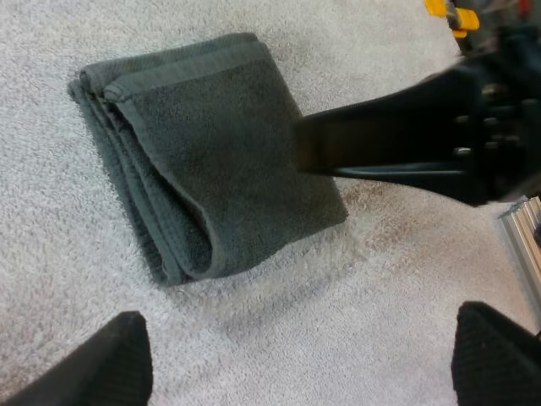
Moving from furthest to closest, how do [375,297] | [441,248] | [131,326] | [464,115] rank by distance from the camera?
1. [441,248]
2. [375,297]
3. [464,115]
4. [131,326]

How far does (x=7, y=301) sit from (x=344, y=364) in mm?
209

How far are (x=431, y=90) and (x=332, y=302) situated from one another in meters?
0.187

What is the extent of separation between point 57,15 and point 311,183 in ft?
0.595

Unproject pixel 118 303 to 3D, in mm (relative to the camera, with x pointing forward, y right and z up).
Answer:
(265, -83, -47)

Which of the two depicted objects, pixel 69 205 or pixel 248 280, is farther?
pixel 248 280

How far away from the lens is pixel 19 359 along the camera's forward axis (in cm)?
23.1

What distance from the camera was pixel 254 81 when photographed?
0.346 metres

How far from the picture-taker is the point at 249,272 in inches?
12.59

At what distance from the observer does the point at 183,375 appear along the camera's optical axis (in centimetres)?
27.5

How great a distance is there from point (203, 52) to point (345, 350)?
0.219 meters

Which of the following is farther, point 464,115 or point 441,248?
point 441,248

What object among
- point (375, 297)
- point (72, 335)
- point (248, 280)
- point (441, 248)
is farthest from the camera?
point (441, 248)

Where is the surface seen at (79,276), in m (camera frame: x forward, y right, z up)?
(0.257, -0.100, -0.032)

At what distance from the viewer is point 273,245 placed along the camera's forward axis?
317 mm

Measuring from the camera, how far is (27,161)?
25.9 centimetres

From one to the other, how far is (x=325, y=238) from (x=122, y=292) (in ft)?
0.501

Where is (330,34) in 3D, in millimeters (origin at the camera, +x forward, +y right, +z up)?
(433, 42, 149)

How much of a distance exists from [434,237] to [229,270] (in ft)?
0.746

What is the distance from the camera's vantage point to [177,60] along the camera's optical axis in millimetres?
323

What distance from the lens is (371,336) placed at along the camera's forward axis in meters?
0.368

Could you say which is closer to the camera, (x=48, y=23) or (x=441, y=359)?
(x=48, y=23)

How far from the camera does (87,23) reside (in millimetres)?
302
